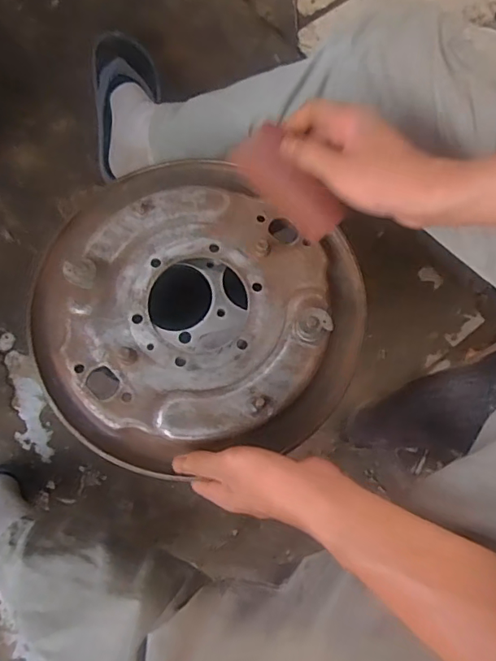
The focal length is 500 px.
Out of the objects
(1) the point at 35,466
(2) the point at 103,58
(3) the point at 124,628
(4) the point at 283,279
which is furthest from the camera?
(2) the point at 103,58

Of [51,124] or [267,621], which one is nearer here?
[267,621]

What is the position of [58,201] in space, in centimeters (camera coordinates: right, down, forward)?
(-29.0, -19.8, 76.0)

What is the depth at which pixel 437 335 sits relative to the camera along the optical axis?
0.730 metres

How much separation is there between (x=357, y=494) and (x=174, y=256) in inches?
10.49

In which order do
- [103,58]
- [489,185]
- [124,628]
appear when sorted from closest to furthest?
[489,185], [124,628], [103,58]

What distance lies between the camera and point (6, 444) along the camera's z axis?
0.685 meters

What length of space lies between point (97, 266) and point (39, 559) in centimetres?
28.1

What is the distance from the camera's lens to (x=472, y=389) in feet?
1.414

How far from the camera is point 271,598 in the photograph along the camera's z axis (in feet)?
1.223

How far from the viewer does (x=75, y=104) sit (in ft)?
2.608

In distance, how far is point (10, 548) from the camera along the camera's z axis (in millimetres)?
508

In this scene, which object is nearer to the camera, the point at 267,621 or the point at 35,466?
the point at 267,621

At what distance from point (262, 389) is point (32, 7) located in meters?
0.822

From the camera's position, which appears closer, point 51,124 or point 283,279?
point 283,279

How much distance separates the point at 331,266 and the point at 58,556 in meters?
0.377

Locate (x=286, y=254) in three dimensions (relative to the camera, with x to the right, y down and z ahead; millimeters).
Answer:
(37, -72, 470)

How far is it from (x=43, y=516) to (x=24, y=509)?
3.1 cm

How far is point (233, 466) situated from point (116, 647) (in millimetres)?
164

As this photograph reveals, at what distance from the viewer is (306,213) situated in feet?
1.331

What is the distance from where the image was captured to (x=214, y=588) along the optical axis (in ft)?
1.271

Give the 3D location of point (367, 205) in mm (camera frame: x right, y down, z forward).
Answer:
(88, -92, 360)

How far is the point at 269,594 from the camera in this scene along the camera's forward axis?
378mm
